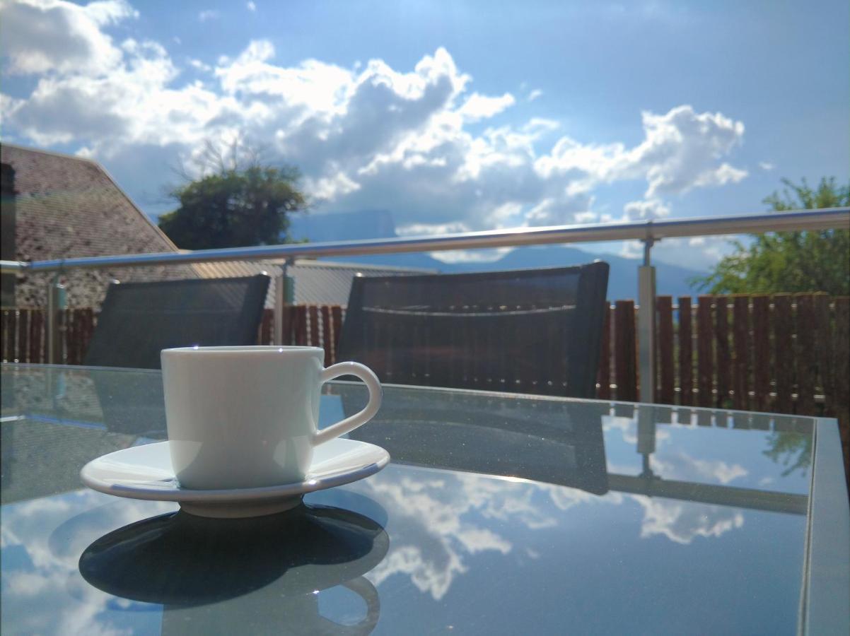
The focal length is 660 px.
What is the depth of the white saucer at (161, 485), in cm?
39.6
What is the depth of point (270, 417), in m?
0.393
